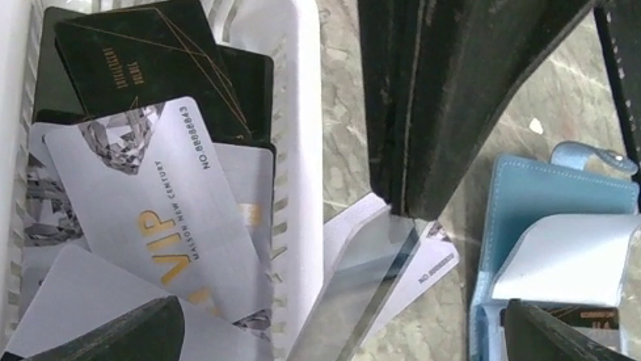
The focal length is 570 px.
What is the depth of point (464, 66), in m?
0.080
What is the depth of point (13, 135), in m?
0.170
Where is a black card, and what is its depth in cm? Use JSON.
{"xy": [139, 51], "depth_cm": 20.8}
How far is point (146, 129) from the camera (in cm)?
20.7
